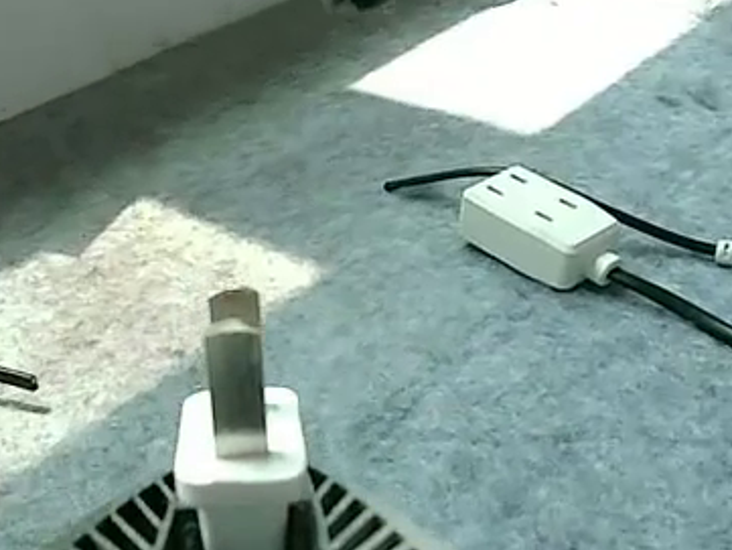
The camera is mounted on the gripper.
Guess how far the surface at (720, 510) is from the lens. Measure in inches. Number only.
10.3
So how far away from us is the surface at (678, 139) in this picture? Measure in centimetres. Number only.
48.5
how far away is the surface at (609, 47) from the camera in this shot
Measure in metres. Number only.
0.626
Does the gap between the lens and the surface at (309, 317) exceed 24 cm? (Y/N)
Y.
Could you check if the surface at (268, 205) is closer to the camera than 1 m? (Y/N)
Y.
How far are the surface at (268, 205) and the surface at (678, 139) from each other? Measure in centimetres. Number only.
20.7
